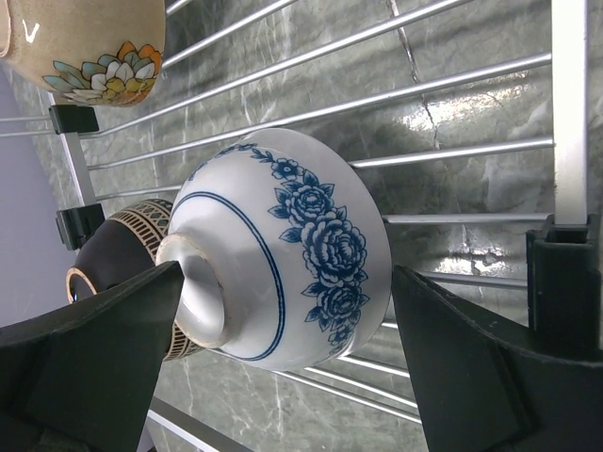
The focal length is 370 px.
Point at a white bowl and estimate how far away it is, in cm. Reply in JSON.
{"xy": [277, 239], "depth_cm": 13.2}
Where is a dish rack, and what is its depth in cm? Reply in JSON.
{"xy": [566, 58], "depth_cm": 8.3}
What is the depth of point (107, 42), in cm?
18.8
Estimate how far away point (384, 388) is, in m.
0.23
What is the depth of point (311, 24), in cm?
19.3
